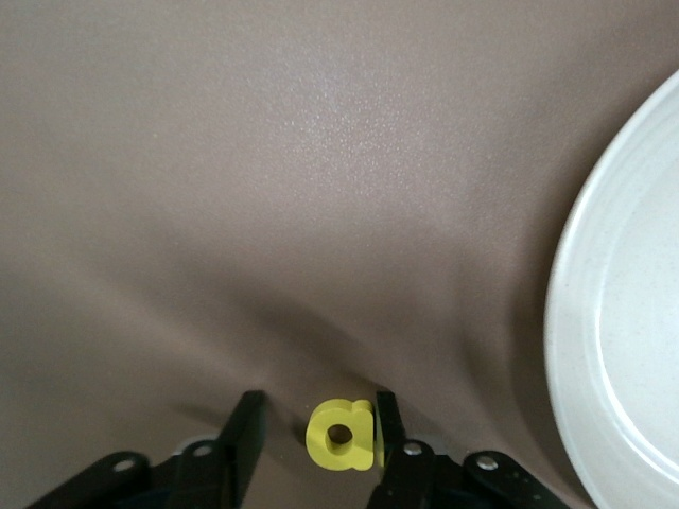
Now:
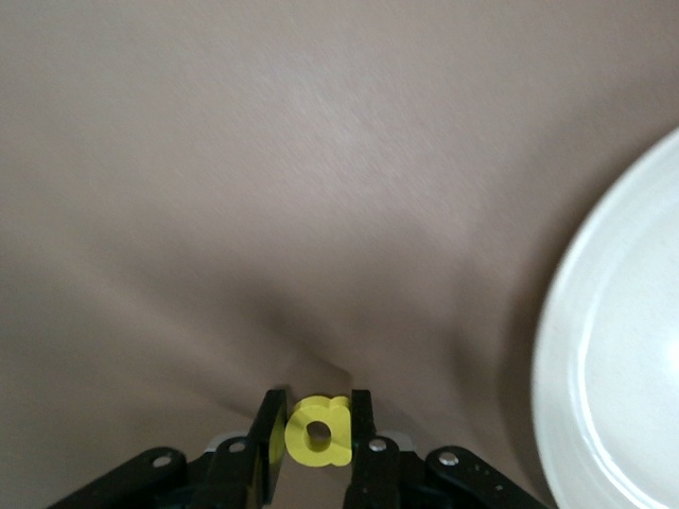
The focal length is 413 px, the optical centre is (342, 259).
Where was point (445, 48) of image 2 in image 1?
out of view
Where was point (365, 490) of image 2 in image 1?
on the gripper
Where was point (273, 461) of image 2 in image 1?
on the gripper
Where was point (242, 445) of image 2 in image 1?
on the gripper
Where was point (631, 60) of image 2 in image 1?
out of view
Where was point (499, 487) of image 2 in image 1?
on the gripper
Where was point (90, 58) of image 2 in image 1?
[53, 15]
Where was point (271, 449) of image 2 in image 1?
on the gripper
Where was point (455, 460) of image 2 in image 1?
on the gripper
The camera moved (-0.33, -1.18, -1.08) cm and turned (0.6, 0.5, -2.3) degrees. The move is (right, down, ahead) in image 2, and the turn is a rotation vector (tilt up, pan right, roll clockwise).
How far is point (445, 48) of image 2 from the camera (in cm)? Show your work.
Same point in image 1: out of view, so can't triangulate
Depth by eye ≈ 14.8 cm
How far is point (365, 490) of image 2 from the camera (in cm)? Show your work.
Same point in image 1: it moves with the camera, so can't triangulate
Depth by eye ≈ 9.1 cm
